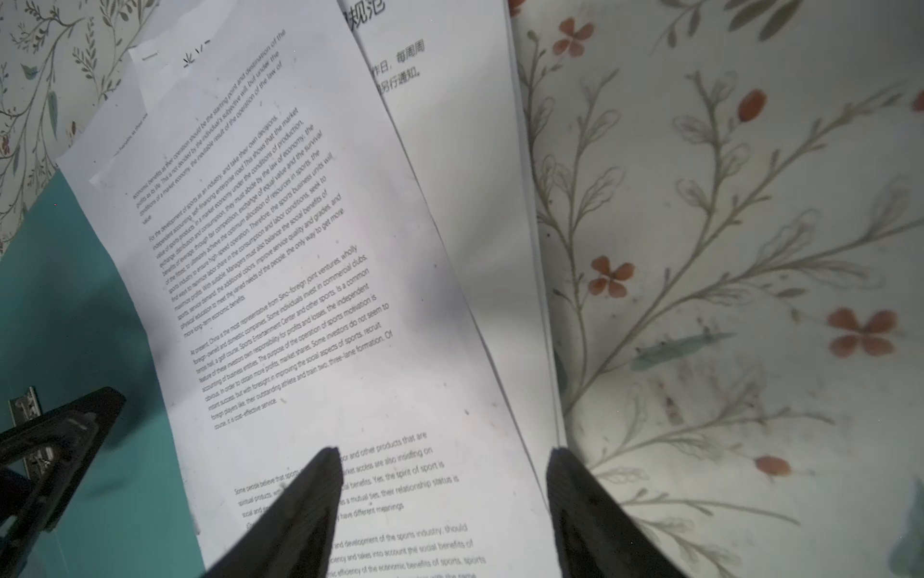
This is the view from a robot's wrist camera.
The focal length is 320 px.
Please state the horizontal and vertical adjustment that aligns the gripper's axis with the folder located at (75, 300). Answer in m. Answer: Aligning the claw with the folder located at (75, 300) in the gripper's frame takes 0.282 m left and 0.037 m down.
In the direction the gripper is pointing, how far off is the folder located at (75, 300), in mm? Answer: It's 158 mm.
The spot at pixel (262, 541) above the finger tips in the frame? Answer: No.
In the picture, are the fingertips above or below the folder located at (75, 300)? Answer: In the picture, the fingertips are below the folder located at (75, 300).
